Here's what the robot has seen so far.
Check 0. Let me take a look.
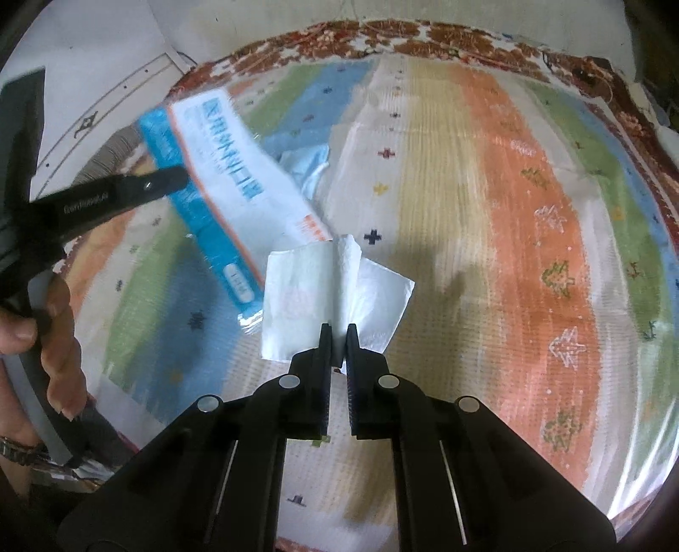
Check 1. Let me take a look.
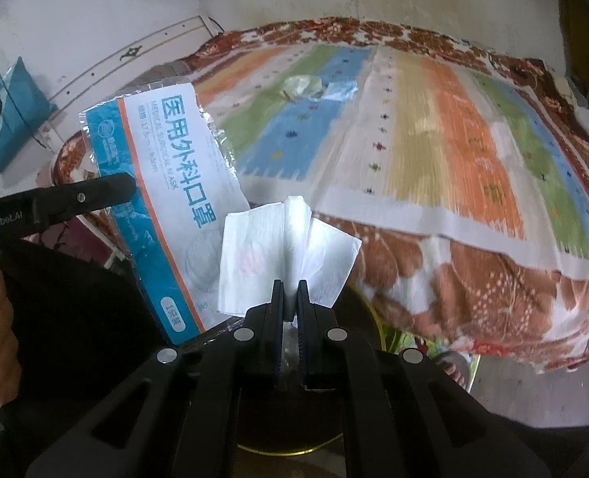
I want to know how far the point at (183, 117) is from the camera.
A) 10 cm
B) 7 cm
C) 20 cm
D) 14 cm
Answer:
D
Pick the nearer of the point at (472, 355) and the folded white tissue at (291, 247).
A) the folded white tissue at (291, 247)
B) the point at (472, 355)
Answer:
A
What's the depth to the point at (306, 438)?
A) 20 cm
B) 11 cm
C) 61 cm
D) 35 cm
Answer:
A
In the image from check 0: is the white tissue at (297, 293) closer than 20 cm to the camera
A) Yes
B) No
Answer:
A
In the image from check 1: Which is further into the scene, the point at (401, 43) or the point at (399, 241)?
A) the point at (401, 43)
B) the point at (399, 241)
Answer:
A
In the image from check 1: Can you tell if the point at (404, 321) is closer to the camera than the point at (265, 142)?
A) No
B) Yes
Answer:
B
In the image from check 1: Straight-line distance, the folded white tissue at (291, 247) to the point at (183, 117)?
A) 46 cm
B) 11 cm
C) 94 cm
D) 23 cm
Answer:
B
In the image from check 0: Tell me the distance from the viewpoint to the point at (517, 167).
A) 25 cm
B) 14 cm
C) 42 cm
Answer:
A
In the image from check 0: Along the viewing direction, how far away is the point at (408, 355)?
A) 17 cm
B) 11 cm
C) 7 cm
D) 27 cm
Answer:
A
